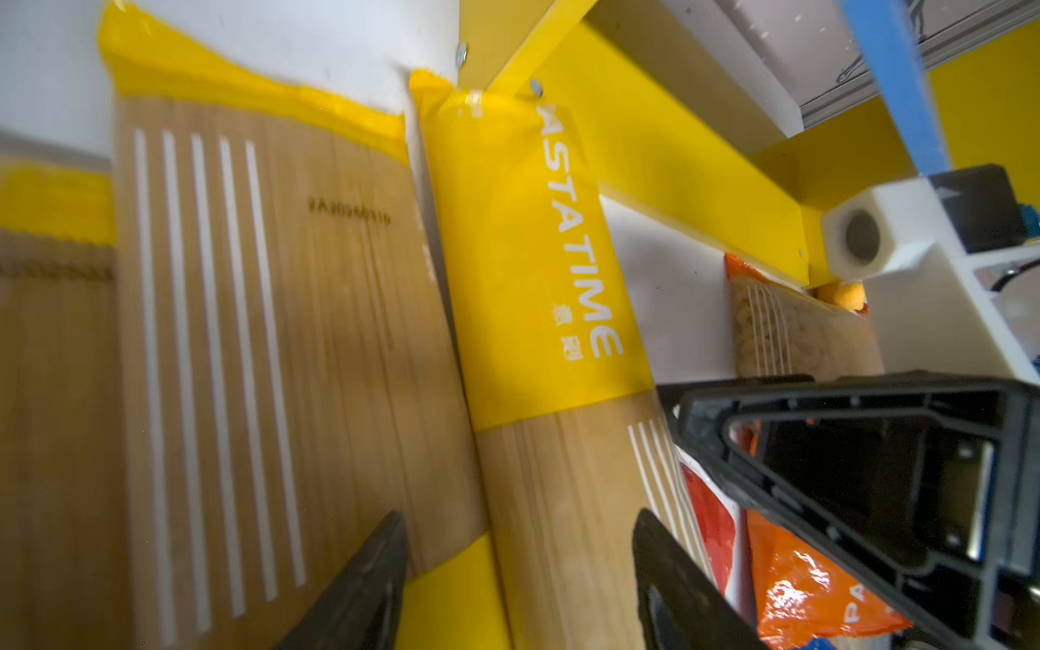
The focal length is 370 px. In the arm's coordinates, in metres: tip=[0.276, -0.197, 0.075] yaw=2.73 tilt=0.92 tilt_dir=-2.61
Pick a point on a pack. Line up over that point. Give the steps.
Pack: pixel (562, 535)
Going straight down, the gripper lands at: (462, 508)
Gap right in the picture ≈ 0.026 m
Gap up in the picture ≈ -0.008 m
Picture right, in the arm's axes = (cos(yaw), sin(yaw)) = (cos(2.73), sin(2.73)) = (-0.916, 0.400)
Picture up, in the arm's axes = (-sin(yaw), cos(yaw)) = (-0.400, -0.916)
Move = gap right × picture right + gap up × picture up = 0.026 × (-0.916, 0.400) + (-0.008) × (-0.400, -0.916) = (-0.021, 0.018) m
Target = tip + move = (0.276, -0.197) + (-0.021, 0.018) = (0.255, -0.179) m
Length of the move = √((-0.021)² + 0.018²) = 0.028 m
Lined up to begin with (within 0.02 m)? 0.028 ≥ 0.02, so no
